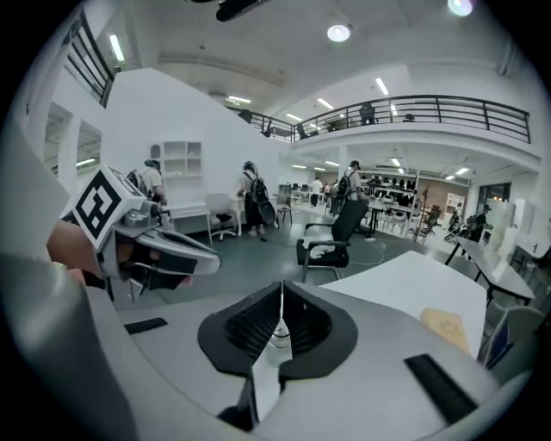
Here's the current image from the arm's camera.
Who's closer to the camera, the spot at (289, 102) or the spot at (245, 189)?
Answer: the spot at (245, 189)
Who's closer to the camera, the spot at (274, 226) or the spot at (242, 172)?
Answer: the spot at (242, 172)
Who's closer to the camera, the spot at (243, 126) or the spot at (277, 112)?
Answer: the spot at (243, 126)
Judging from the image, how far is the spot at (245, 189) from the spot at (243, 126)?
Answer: 147 centimetres
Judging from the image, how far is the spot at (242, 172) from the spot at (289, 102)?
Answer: 348 centimetres
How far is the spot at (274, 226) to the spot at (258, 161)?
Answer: 167 centimetres
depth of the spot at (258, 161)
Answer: 300 centimetres
